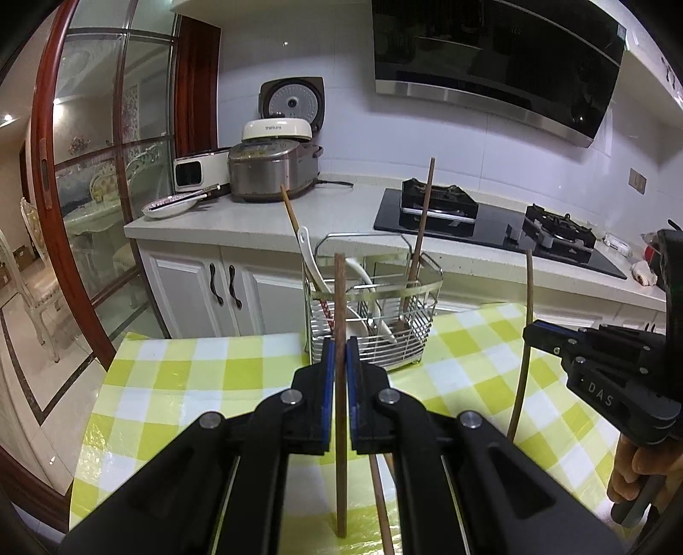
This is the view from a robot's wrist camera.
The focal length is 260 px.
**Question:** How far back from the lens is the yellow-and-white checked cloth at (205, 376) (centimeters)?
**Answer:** 32.1 centimeters

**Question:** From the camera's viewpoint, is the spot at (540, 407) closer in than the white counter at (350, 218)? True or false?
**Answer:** True

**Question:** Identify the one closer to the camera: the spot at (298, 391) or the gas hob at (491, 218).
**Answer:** The spot at (298, 391)

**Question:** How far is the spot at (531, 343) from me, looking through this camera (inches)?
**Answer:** 6.4 inches

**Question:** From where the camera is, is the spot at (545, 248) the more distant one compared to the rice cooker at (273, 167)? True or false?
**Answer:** False

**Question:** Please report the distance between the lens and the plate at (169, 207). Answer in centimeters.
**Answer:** 64.2 centimeters

